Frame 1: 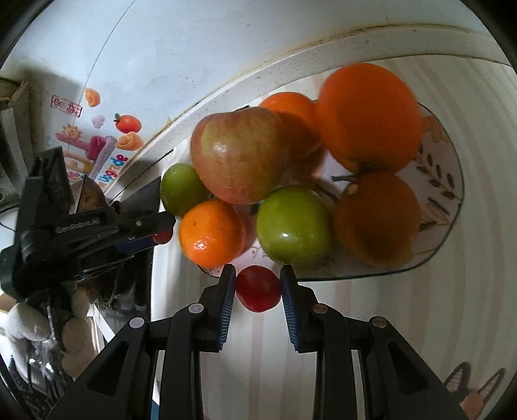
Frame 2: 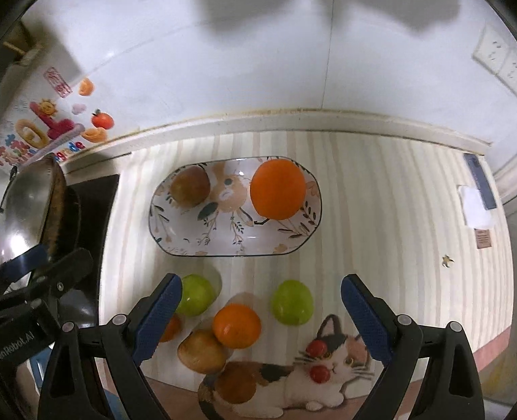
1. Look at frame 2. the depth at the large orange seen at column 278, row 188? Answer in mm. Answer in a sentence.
The depth of the large orange seen at column 278, row 188 is 258 millimetres.
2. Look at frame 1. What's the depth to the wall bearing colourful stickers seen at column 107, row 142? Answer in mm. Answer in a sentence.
The z-distance from the camera to the wall bearing colourful stickers seen at column 107, row 142 is 335 millimetres.
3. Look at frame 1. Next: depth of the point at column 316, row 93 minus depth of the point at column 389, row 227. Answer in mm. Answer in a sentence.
The point at column 316, row 93 sits deeper in the scene than the point at column 389, row 227, by 111 millimetres.
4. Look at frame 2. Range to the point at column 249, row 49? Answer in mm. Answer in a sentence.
The camera sees the point at column 249, row 49 at a depth of 232 millimetres.
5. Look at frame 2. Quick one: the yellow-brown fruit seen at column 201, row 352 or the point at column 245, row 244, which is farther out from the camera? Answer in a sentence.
For the point at column 245, row 244 versus the yellow-brown fruit seen at column 201, row 352, the deeper object is the point at column 245, row 244.
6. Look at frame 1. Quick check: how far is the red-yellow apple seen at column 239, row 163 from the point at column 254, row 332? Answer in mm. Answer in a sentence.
The estimated distance from the point at column 254, row 332 to the red-yellow apple seen at column 239, row 163 is 158 millimetres.
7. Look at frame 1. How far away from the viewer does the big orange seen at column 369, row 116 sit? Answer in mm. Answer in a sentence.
The big orange seen at column 369, row 116 sits 83 millimetres from the camera.
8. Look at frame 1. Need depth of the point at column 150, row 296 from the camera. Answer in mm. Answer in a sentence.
Looking through the camera, the point at column 150, row 296 is about 303 millimetres away.
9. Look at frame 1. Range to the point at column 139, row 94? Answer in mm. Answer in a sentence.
Relative to the camera, the point at column 139, row 94 sits at a depth of 233 millimetres.
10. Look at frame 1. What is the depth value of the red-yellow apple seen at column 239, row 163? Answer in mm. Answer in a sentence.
The range from the camera to the red-yellow apple seen at column 239, row 163 is 106 millimetres.
